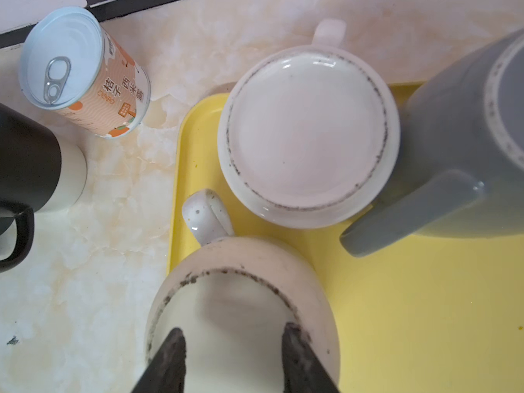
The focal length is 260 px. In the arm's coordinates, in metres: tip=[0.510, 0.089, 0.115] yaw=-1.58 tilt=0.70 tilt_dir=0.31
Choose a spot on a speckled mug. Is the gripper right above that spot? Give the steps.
Speckled mug: at (233, 300)
Where the gripper would land: (232, 335)
Offset right in the image ~ 0.001 m
Offset up in the image ~ 0.012 m
Image right, in the arm's axes = (cos(yaw), sin(yaw)) = (cos(-1.58), sin(-1.58)) = (-0.009, -1.000)
Image up, in the arm's axes = (-sin(yaw), cos(yaw)) = (1.000, -0.009)
Move = offset right * image right + offset up * image up = 0.001 * (-0.009, -1.000) + 0.012 * (1.000, -0.009) = (0.012, -0.001) m
New position = tip + move = (0.510, 0.089) + (0.012, -0.001) = (0.522, 0.088) m
Length of the move = sqrt(0.012**2 + (-0.001)**2) = 0.012 m
Lined up (within 0.02 m)? 0.012 < 0.02, so yes
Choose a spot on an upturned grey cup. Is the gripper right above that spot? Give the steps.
Upturned grey cup: at (513, 132)
Where the gripper would land: (232, 335)
Offset right in the image ~ 0.092 m
Offset up in the image ~ 0.063 m
Image right, in the arm's axes = (cos(yaw), sin(yaw)) = (cos(-1.58), sin(-1.58)) = (-0.009, -1.000)
Image up, in the arm's axes = (-sin(yaw), cos(yaw)) = (1.000, -0.009)
Move = offset right * image right + offset up * image up = 0.092 * (-0.009, -1.000) + 0.063 * (1.000, -0.009) = (0.062, -0.093) m
New position = tip + move = (0.510, 0.089) + (0.062, -0.093) = (0.572, -0.004) m
Length of the move = sqrt(0.062**2 + (-0.093)**2) = 0.112 m
Lined up (within 0.02 m)? 0.112 >= 0.02, so no
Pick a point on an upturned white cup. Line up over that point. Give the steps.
Upturned white cup: at (305, 132)
Where the gripper would land: (232, 335)
Offset right in the image ~ 0.031 m
Offset up in the image ~ 0.078 m
Image right, in the arm's axes = (cos(yaw), sin(yaw)) = (cos(-1.58), sin(-1.58)) = (-0.009, -1.000)
Image up, in the arm's axes = (-sin(yaw), cos(yaw)) = (1.000, -0.009)
Move = offset right * image right + offset up * image up = 0.031 * (-0.009, -1.000) + 0.078 * (1.000, -0.009) = (0.078, -0.032) m
New position = tip + move = (0.510, 0.089) + (0.078, -0.032) = (0.588, 0.057) m
Length of the move = sqrt(0.078**2 + (-0.032)**2) = 0.084 m
Lined up to begin with (within 0.02 m)? 0.084 >= 0.02, so no
